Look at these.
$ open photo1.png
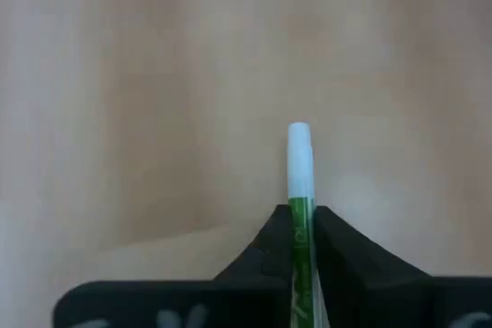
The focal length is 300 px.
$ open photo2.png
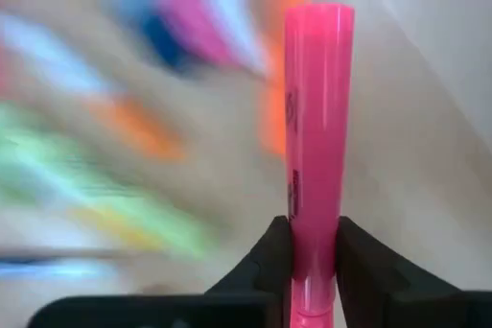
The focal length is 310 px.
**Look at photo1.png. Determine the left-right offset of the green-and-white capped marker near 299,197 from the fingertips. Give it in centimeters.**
0.2 cm to the left

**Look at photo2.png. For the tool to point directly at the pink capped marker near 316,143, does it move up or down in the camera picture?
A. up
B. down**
A

